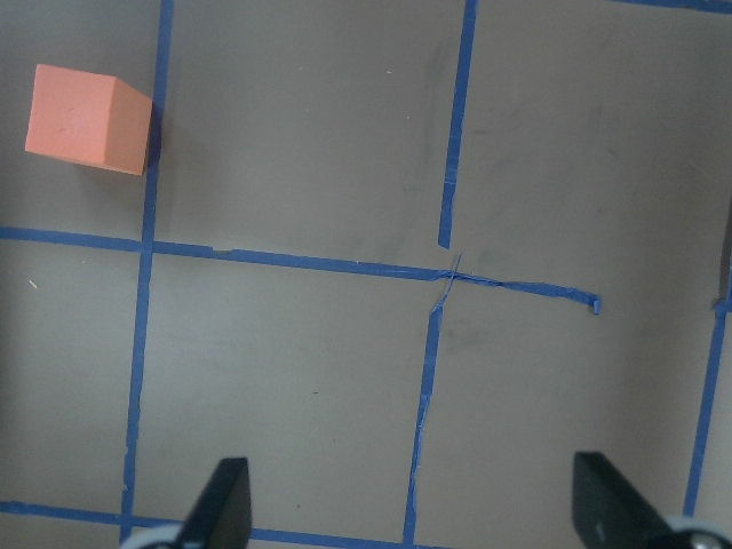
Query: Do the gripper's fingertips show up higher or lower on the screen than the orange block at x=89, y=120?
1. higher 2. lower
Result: 2
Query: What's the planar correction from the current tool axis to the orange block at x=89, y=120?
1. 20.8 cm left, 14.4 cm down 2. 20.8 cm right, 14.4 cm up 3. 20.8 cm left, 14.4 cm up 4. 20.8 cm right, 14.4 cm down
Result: 3
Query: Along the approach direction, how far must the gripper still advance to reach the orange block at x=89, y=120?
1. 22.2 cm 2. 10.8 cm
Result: 1
